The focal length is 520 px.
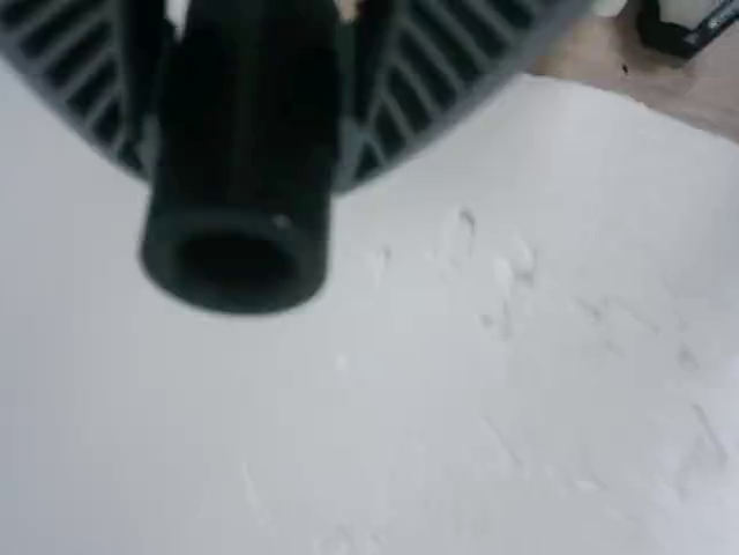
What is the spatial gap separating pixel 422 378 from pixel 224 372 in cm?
9.7

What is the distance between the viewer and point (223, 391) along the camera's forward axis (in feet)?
0.845

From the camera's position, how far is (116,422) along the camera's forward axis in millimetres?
258

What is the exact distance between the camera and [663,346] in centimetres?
26.6

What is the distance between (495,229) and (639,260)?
73 millimetres

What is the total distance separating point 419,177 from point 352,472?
152 mm

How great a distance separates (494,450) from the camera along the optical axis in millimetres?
272

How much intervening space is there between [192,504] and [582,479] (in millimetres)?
204

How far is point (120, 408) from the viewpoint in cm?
25.6

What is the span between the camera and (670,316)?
0.263 m

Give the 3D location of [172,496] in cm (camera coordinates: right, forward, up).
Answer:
(-9.6, 26.7, -11.5)

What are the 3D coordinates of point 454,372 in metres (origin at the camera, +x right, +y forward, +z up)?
(0.046, 0.262, -0.052)

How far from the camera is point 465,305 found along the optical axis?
0.837 feet

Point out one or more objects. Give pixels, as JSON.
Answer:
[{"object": "black sleeve", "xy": [238, 248]}]

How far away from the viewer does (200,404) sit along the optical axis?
0.847 ft
